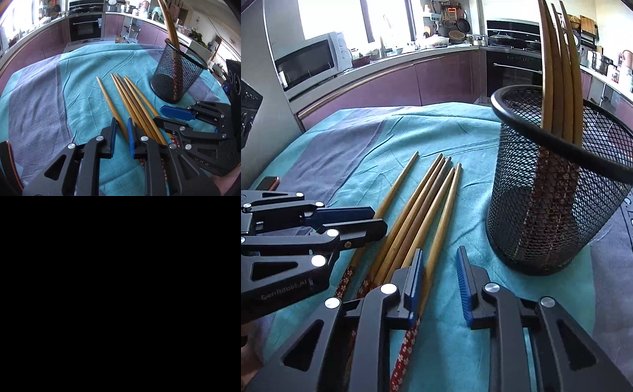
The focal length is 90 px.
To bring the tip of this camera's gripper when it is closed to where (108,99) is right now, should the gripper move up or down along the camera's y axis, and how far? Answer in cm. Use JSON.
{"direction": "up", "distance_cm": 3.1}

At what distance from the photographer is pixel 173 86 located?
5.63 inches

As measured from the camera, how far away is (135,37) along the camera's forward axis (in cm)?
144.3

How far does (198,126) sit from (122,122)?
16.5 cm

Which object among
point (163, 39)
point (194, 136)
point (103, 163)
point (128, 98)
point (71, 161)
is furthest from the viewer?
point (163, 39)

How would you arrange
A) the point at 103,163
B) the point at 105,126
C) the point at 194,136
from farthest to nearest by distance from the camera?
the point at 105,126 > the point at 103,163 > the point at 194,136

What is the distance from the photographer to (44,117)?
11.2cm

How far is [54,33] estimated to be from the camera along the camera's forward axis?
0.871 meters

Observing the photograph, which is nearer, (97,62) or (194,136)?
(194,136)

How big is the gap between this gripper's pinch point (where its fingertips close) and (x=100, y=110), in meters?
0.037

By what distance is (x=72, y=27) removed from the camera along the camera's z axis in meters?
1.458

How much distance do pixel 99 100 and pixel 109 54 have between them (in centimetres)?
13.9

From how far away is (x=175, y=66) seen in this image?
120mm

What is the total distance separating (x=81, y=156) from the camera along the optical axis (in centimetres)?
6.4

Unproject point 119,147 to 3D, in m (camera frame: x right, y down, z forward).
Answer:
(-0.002, 0.065, 0.111)

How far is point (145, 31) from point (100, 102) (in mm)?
1315

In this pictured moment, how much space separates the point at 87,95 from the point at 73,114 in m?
0.040

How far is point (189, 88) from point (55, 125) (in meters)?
0.313

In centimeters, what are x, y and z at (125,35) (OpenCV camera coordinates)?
(8.7, -133.6, 169.1)

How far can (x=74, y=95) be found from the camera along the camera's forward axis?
146 mm

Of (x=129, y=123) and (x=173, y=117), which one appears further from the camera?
(x=173, y=117)

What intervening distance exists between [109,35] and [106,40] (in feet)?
0.533

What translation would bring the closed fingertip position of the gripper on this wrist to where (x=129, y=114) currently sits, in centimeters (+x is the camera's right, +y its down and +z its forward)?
(1.3, -0.8, 1.1)

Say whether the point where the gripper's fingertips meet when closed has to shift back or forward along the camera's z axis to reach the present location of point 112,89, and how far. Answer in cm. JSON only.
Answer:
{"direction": "forward", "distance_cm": 3.6}

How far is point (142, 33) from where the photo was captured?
3.605ft

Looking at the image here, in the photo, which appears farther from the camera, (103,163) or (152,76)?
(152,76)

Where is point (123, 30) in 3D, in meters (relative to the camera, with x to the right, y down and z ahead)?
(0.040, -1.510, 1.715)
